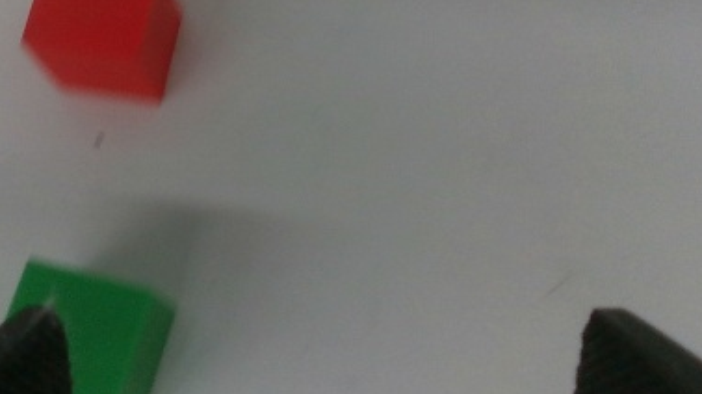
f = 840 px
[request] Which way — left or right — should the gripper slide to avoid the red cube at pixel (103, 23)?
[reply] Right
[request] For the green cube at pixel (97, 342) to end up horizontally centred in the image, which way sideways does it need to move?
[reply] Right
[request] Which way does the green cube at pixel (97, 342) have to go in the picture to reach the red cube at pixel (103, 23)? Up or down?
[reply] Up
